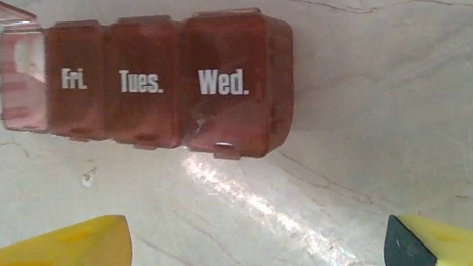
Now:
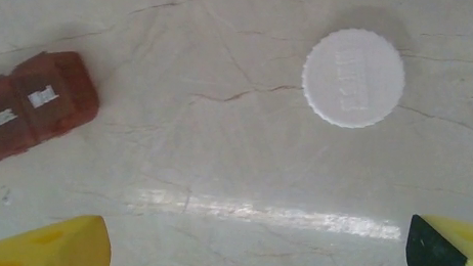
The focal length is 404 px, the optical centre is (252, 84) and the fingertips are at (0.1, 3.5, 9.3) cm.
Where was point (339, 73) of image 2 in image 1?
out of view
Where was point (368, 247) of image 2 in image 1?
out of view
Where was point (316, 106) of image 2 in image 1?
out of view
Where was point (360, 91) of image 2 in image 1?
out of view
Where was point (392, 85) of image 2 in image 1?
out of view
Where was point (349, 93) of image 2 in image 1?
out of view
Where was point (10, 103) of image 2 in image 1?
[162, 68]
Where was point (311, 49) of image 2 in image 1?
out of view
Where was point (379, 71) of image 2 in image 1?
out of view
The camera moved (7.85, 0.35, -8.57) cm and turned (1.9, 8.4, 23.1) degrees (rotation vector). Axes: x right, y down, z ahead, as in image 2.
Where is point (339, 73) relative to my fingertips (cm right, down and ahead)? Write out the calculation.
Match in image 1: out of view, so can't triangulate
Depth by eye ≈ 16.6 cm
Right of the camera = (x − centre x) × depth ÷ focal length = (339 − 252) × 16.6 ÷ 404 = 3.6 cm
Down from the camera = (y − centre y) × depth ÷ focal length = (73 − 84) × 16.6 ÷ 404 = -0.5 cm
Offset = (right, down, depth) − fingertips = (3.6, -0.5, 16.6) − (0.1, 3.5, 9.3) = (3.5, -4.0, 7.3) cm
Between the fingers? no
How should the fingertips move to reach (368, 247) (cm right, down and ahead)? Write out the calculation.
Match in image 1: out of view, so can't triangulate
Depth by eye ≈ 18.9 cm
Right of the camera = (x − centre x) × depth ÷ focal length = (368 − 252) × 18.9 ÷ 404 = 5.4 cm
Down from the camera = (y − centre y) × depth ÷ focal length = (247 − 84) × 18.9 ÷ 404 = 7.6 cm
Offset = (right, down, depth) − fingertips = (5.4, 7.6, 18.9) − (0.1, 3.5, 9.3) = (5.3, 4.1, 9.6) cm
Between the fingers? no
